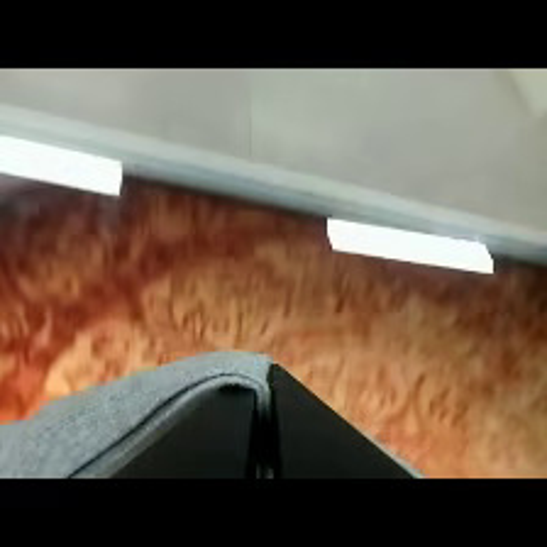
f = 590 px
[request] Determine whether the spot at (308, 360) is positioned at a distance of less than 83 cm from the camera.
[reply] Yes
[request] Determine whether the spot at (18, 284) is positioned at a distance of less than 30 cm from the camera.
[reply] No
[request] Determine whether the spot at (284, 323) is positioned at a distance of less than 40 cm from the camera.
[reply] No
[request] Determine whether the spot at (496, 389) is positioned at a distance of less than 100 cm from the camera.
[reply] Yes
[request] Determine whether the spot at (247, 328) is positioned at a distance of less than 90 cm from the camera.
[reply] Yes
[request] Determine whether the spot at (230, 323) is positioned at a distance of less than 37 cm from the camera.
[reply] No
